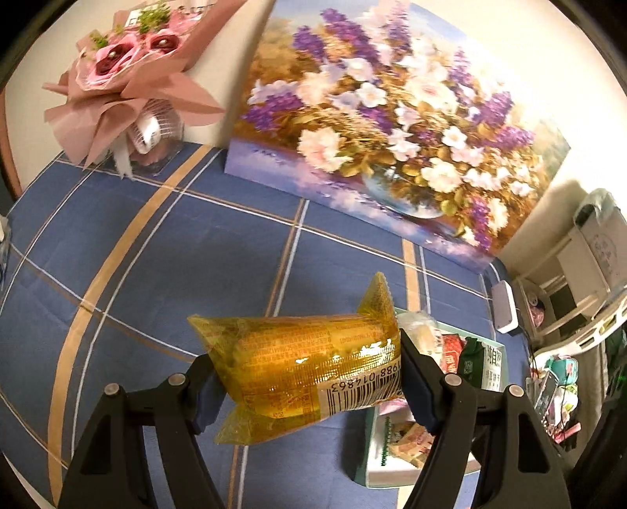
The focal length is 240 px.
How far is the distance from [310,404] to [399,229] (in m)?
0.406

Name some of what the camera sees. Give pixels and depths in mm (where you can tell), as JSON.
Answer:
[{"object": "white tray", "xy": [376, 470], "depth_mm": 202}, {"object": "pink bouquet", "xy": [129, 90]}, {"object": "yellow snack packet", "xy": [302, 364], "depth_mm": 84}]

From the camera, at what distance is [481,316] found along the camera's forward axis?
1.329 ft

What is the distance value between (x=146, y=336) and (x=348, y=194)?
0.370 m

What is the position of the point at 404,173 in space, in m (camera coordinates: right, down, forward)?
(0.153, -0.158, 0.358)

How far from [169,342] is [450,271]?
1.650 feet

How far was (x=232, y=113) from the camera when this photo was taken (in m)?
0.375

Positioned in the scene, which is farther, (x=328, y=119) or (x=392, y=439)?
(x=328, y=119)

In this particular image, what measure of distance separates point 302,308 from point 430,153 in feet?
1.029

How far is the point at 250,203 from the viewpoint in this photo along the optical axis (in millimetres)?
370

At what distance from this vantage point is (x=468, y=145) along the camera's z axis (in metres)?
0.299

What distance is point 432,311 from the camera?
36.7cm

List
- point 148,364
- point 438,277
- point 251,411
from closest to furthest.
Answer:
point 251,411
point 148,364
point 438,277

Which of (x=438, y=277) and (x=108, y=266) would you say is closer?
(x=108, y=266)

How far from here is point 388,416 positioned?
23.4cm

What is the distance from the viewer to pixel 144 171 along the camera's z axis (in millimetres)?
333

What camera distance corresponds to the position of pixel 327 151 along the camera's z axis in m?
0.351

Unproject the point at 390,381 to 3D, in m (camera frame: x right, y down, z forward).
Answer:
(0.033, 0.048, 0.090)
